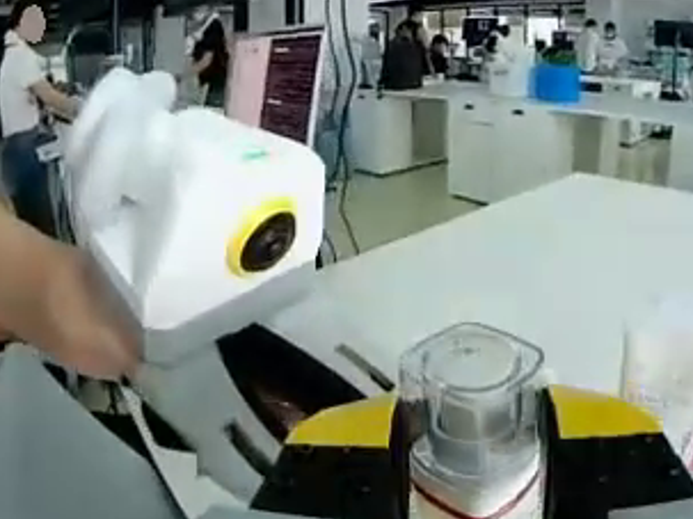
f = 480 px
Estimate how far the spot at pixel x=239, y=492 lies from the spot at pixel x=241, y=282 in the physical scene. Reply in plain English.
The distance is about 6.4 cm.

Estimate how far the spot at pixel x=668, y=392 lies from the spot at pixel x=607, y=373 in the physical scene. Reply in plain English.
The distance is about 26.2 cm.

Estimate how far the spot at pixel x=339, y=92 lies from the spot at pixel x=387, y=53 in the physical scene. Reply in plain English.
The distance is about 58.4 cm.

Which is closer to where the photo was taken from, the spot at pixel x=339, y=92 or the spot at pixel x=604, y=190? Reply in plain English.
The spot at pixel x=604, y=190 is closer to the camera.

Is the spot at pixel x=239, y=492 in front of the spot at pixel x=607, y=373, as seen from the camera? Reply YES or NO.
YES

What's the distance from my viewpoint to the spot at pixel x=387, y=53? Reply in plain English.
About 356.6 cm.

